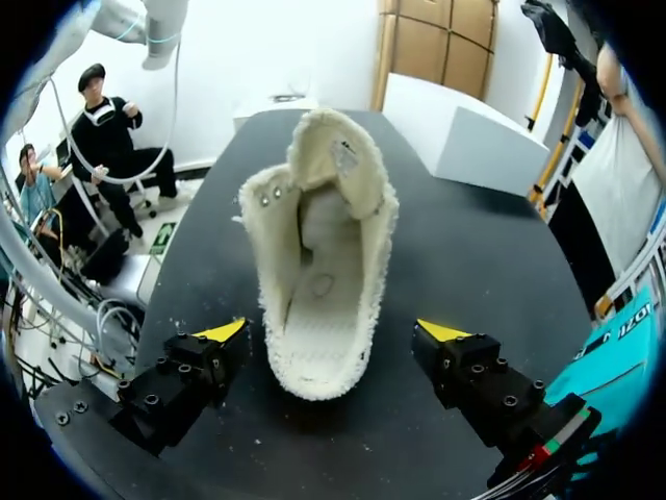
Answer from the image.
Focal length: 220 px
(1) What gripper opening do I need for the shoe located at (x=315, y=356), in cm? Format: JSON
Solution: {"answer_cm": 8}
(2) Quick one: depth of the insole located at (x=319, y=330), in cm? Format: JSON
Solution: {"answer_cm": 16}
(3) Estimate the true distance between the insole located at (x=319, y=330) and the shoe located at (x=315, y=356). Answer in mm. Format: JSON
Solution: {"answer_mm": 21}
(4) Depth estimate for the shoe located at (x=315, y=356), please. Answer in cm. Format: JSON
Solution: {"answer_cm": 15}
